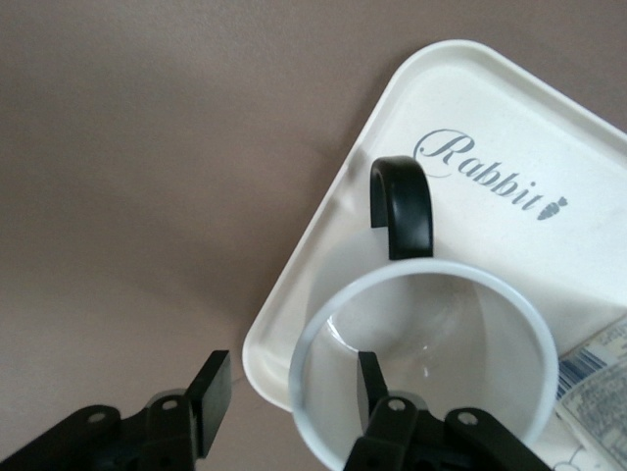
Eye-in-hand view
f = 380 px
Along the camera's viewing axis, the cup at (431,324) is 217 mm out.
Looking through the camera, the spot at pixel (201,37) is about 190 mm away.
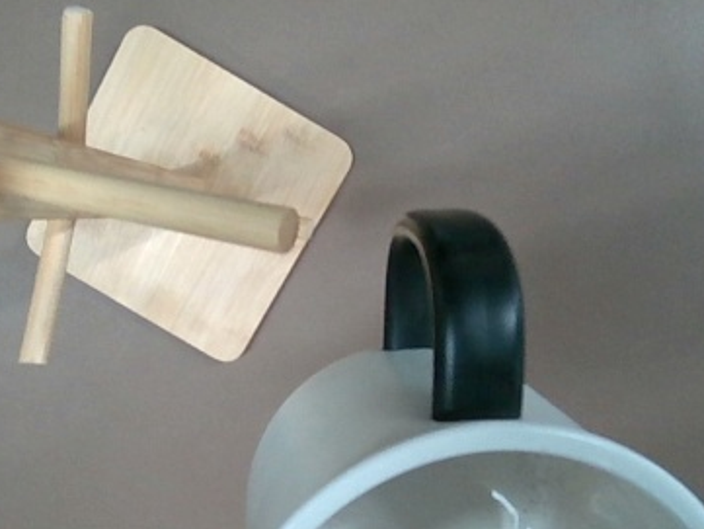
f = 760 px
Along the camera's viewing axis, the black handle at (453,303) is 129 mm out.
Looking through the camera, the spot at pixel (311,366) is about 498 mm away.
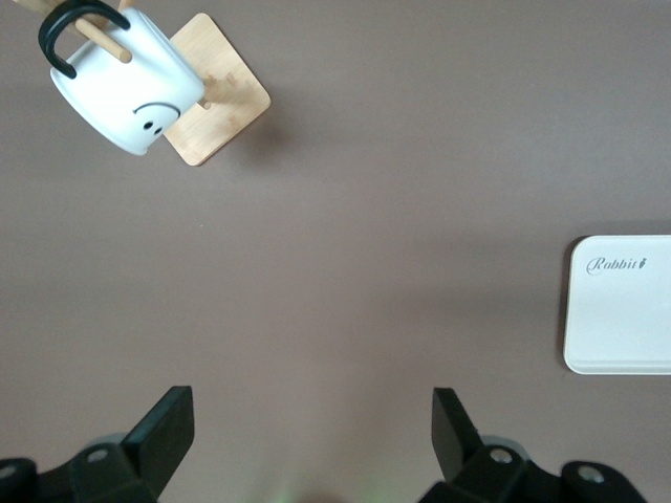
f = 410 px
Along the camera's viewing axis, the cup at (126,100) is 310 mm out.
Looking through the camera, the spot at pixel (410,402) is about 669 mm away.
